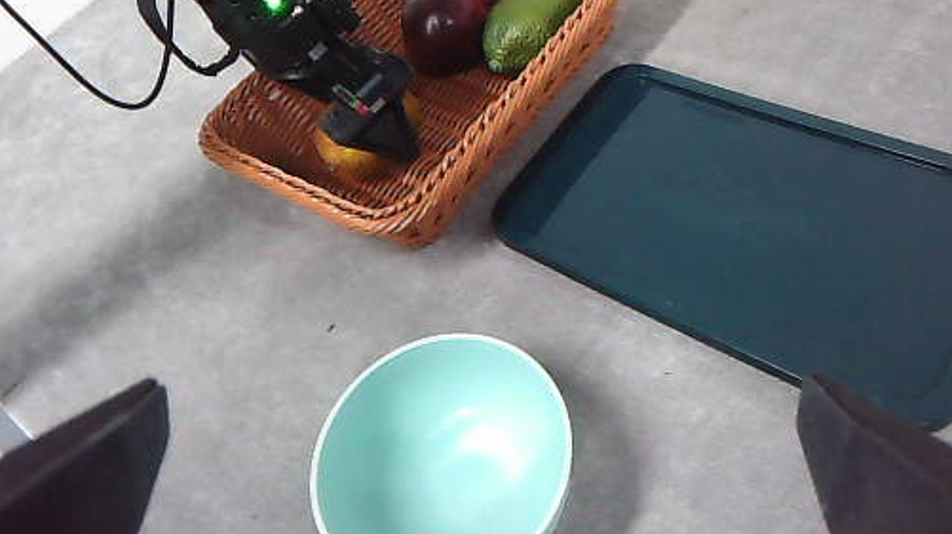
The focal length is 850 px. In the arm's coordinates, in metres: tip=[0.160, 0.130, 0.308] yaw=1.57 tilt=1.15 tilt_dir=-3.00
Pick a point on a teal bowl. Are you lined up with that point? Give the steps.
Teal bowl: at (443, 464)
Going straight down, the gripper lands: below the picture
Error right in the picture ≈ -0.102 m
Error up in the picture ≈ 0.137 m
Picture right, in the arm's axes = (cos(yaw), sin(yaw)) = (cos(1.57), sin(1.57)) = (0.001, 1.000)
Picture up, in the arm's axes = (-sin(yaw), cos(yaw)) = (-1.000, 0.001)
Move = error right * picture right + error up * picture up = -0.102 * (0.001, 1.000) + 0.137 * (-1.000, 0.001) = (-0.137, -0.102) m
New position = tip + move = (0.160, 0.130) + (-0.137, -0.102) = (0.023, 0.028) m
Length of the move = sqrt((-0.137)^2 + (-0.102)^2) = 0.171 m
Lined up (within 0.02 m)? 0.171 >= 0.02, so no
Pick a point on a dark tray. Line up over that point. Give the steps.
Dark tray: at (772, 230)
Going straight down, the gripper lands: below the picture
Error right in the picture ≈ 0.083 m
Error up in the picture ≈ 0.250 m
Picture right, in the arm's axes = (cos(yaw), sin(yaw)) = (cos(1.57), sin(1.57)) = (0.001, 1.000)
Picture up, in the arm's axes = (-sin(yaw), cos(yaw)) = (-1.000, 0.001)
Move = error right * picture right + error up * picture up = 0.083 * (0.001, 1.000) + 0.250 * (-1.000, 0.001) = (-0.250, 0.083) m
New position = tip + move = (0.160, 0.130) + (-0.250, 0.083) = (-0.090, 0.213) m
Length of the move = sqrt((-0.250)^2 + 0.083^2) = 0.263 m
Lined up before moving (within 0.02 m)? 0.263 >= 0.02, so no
